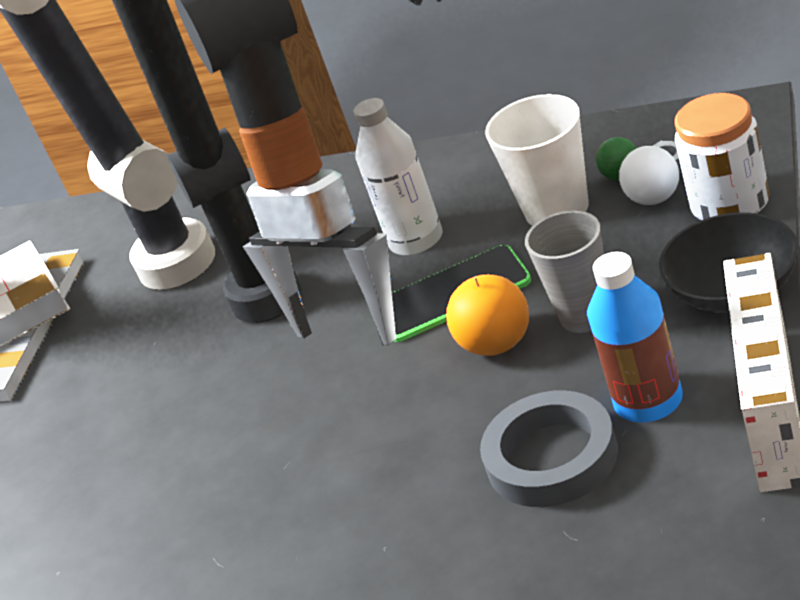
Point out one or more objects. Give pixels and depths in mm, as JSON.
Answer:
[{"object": "cup", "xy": [544, 165], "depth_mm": 1466}, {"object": "phone", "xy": [437, 288], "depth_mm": 1490}]

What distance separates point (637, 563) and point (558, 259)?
0.938ft

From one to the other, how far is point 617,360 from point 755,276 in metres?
0.13

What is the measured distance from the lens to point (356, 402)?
140.7cm

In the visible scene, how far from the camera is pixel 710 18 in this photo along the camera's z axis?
3253mm

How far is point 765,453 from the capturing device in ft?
3.80

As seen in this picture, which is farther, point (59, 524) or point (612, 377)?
point (59, 524)

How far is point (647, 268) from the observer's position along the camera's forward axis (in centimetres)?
143.3

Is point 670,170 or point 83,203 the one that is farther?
point 83,203

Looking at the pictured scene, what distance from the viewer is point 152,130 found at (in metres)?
2.55

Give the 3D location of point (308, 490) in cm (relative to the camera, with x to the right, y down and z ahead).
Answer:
(-7.8, 16.3, 133.5)

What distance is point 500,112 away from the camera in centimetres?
151.6

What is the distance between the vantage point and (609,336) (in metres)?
1.23

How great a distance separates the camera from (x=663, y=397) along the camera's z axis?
1.27m

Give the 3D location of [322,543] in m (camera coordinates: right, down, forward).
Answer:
(-0.064, 0.200, 1.280)

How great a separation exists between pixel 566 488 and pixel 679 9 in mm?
2276

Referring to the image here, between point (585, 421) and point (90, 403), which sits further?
point (90, 403)

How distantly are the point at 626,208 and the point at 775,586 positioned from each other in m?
0.50
